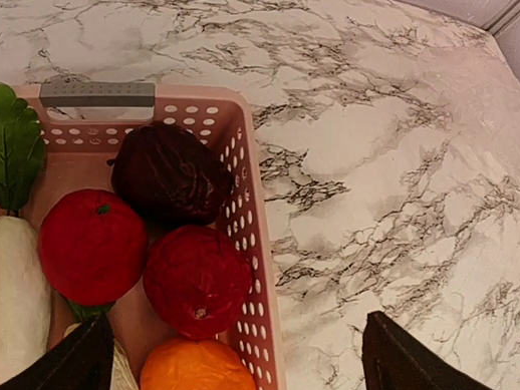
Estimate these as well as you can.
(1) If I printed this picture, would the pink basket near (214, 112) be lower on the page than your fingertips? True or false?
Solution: False.
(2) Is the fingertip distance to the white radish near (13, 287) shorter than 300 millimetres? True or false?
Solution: true
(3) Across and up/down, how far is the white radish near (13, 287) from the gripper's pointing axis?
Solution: You'd move 14.2 centimetres left and 6.1 centimetres down.
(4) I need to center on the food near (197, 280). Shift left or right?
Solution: From what I can see, left.
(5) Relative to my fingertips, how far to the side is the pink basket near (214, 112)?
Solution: Maybe 1.5 centimetres left.
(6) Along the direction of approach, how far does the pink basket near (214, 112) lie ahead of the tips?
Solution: Around 16.9 centimetres to go.
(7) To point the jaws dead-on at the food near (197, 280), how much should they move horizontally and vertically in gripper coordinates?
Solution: Shift 2.1 centimetres left and 4.8 centimetres down.
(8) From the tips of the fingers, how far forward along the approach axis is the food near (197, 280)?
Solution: About 7.1 centimetres, forward only.
